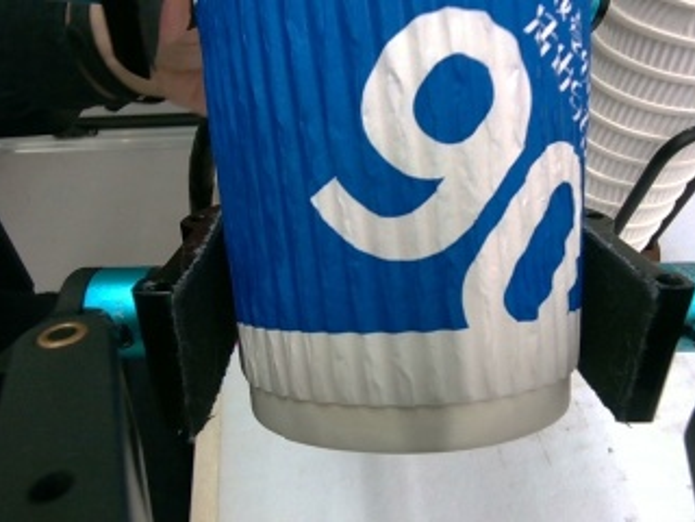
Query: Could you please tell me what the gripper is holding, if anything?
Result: A blue and white paper cup
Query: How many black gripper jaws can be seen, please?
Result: Two
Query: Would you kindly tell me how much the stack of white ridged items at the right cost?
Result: I'm afraid I can't tell what the stack cost from a photo.
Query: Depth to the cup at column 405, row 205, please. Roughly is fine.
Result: 7 centimeters
